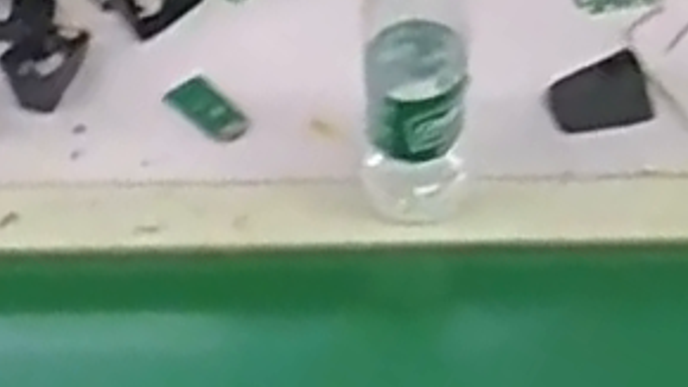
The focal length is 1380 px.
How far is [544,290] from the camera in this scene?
2.756 ft

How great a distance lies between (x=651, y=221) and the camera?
2.848ft

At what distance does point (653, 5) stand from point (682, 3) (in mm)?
21

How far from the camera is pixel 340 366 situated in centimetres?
82.8

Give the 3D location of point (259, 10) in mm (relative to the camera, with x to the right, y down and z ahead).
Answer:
(-62, -134, 1015)

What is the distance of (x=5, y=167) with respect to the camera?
91.1 cm

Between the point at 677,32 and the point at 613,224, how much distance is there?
19.4cm

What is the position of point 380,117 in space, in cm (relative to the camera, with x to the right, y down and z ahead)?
(2.2, -4.5, 80.8)

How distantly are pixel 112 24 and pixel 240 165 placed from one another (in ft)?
0.55

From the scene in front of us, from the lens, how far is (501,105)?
0.92 meters

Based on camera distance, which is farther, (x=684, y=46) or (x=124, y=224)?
(x=684, y=46)

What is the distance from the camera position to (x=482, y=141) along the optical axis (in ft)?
2.95

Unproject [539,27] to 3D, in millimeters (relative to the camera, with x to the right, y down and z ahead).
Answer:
(139, -118, 974)

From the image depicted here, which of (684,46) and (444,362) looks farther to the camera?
(684,46)

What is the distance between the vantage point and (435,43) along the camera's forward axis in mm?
788

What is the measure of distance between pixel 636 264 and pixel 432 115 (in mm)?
167

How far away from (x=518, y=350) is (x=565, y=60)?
235 mm

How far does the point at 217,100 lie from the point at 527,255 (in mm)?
242

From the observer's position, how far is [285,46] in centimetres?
98.7

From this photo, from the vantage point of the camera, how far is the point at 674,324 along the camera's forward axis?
828 millimetres

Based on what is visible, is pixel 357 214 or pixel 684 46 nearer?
pixel 357 214
